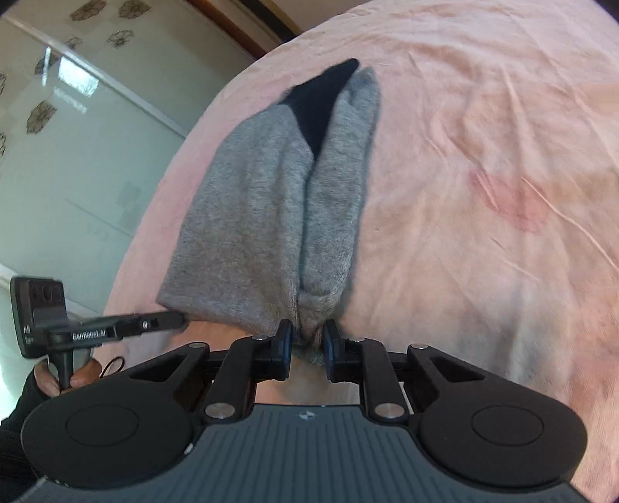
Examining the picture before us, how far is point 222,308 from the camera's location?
0.628 feet

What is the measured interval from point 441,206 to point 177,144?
3.583 ft

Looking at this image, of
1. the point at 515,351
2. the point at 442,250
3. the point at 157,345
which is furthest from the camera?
the point at 157,345

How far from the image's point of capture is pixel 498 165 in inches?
5.03

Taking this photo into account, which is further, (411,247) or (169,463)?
(411,247)

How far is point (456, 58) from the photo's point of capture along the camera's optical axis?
7.19 inches

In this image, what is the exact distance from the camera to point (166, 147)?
0.94m

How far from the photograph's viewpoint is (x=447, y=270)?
0.424 feet

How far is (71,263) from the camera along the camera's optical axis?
0.69 metres

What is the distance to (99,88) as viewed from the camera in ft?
2.32

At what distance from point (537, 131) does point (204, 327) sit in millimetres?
292

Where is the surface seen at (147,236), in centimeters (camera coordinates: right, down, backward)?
(-31.9, -4.7, -52.1)

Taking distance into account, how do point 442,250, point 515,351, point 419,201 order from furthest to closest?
point 419,201
point 442,250
point 515,351

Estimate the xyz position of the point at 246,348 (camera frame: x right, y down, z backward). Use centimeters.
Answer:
(-1.9, 2.8, -8.7)

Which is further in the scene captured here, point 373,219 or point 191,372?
point 373,219

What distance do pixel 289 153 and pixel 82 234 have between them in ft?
2.83

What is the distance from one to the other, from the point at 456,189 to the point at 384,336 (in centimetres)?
9.0

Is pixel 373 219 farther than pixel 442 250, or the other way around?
pixel 373 219

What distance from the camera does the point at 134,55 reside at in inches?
32.12

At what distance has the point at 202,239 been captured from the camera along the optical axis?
0.24 meters

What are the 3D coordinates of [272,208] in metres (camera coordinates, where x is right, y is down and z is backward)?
(-0.023, -0.036, -0.198)

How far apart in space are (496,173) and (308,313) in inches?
4.99

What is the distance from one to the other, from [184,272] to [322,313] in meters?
0.16
